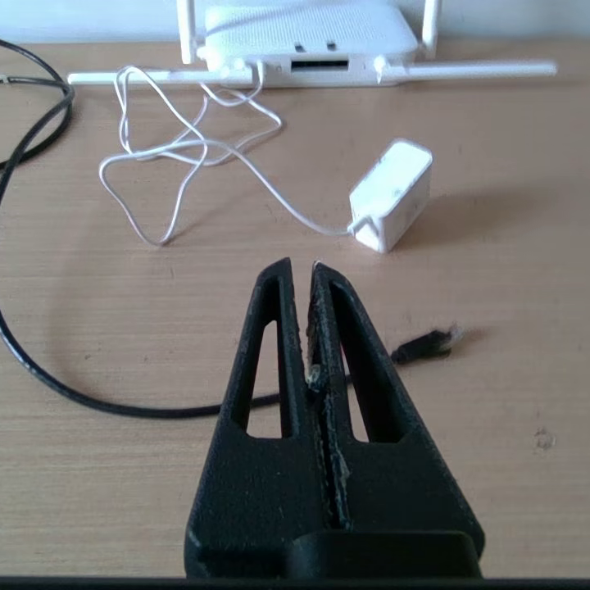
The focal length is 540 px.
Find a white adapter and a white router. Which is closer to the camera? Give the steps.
White adapter: pixel (391, 191), depth ≈ 31.8 cm
White router: pixel (322, 43), depth ≈ 46.8 cm
Comparison: 31.8 < 46.8
Closer to the camera: white adapter
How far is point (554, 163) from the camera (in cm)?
39.9
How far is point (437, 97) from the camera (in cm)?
46.2
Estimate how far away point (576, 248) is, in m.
0.344
